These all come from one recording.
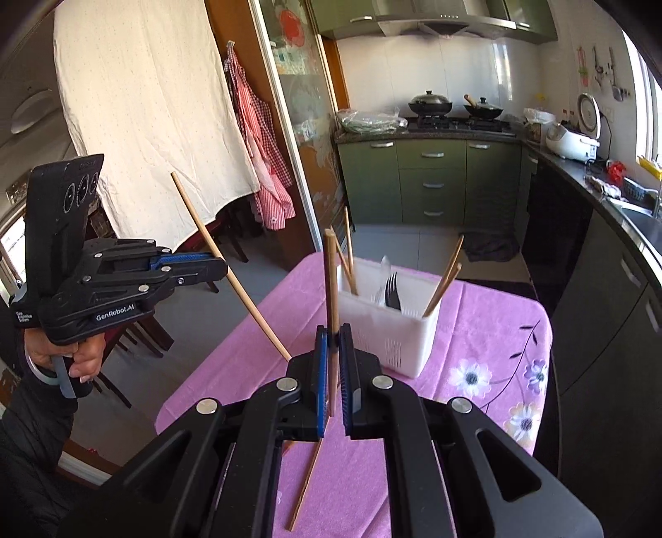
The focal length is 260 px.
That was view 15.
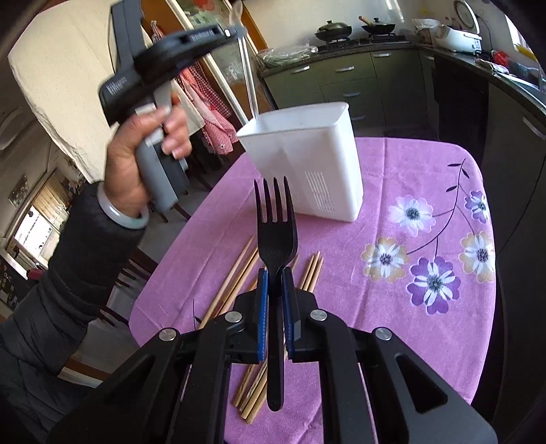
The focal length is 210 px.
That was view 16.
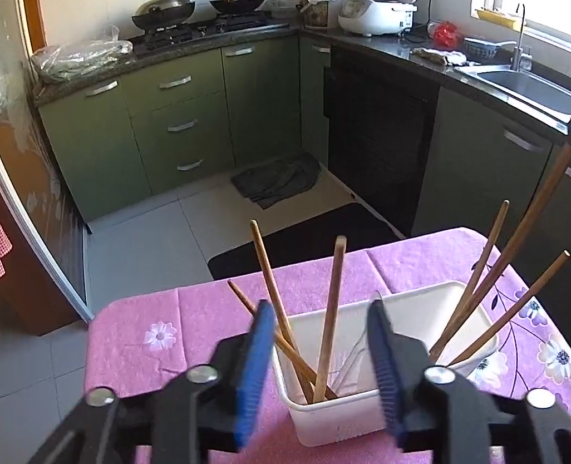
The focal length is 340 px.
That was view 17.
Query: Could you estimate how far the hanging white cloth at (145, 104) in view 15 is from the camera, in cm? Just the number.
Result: 62.9
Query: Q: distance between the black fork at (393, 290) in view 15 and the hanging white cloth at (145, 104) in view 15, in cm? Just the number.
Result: 109.3
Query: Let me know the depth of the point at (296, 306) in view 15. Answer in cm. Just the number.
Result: 53.5
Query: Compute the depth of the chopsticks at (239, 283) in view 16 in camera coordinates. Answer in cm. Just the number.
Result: 30.2
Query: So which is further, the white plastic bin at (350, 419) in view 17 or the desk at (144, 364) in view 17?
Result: desk
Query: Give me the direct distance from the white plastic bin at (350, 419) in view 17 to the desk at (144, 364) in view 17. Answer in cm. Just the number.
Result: 25.6
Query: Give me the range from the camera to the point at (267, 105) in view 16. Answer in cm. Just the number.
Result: 147.7
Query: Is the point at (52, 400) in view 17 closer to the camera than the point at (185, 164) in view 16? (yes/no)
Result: No.
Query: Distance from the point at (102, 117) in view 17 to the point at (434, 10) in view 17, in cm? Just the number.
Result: 160.5
